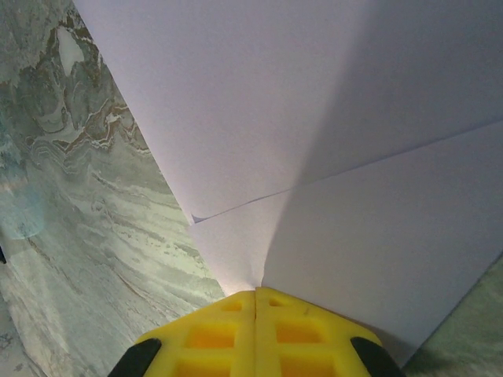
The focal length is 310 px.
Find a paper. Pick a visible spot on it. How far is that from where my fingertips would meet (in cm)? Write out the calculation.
Where the fingertips would meet: pixel (256, 305), depth ≈ 9.3 cm
Paper: pixel (383, 243), depth ≈ 6.3 cm
Forward = object depth − fingertip depth = 6.3 − 9.3 = -3.0 cm
Right of the fingertips ≈ 2.6 cm
Down from the fingertips ≈ -2.4 cm
Straight-line distance = √(forward² + right² + down²) = √((-3.0)² + 2.6² + (-2.4)²) = 4.6 cm
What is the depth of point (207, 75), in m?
0.080
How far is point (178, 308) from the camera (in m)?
0.131
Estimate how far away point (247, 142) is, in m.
0.078
